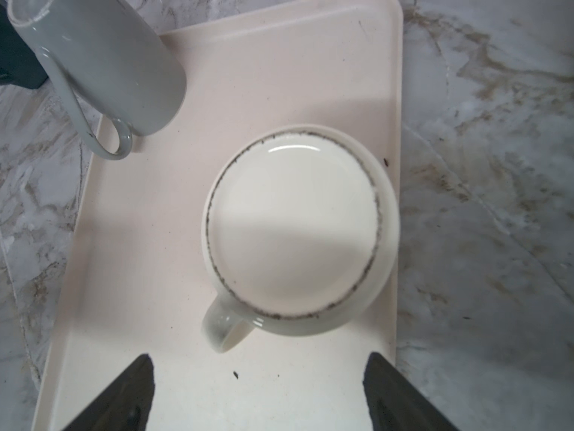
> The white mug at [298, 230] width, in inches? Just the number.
3.1
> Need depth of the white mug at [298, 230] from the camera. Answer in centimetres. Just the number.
9.7
